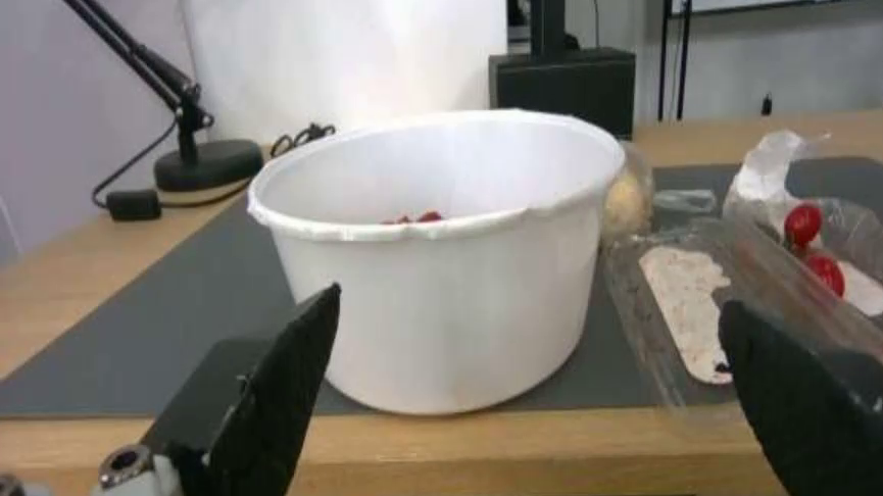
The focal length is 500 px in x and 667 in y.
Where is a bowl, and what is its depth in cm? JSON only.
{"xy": [439, 254], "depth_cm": 23.3}
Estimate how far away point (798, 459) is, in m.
0.096
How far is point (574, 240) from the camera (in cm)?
26.8
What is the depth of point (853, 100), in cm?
275.5
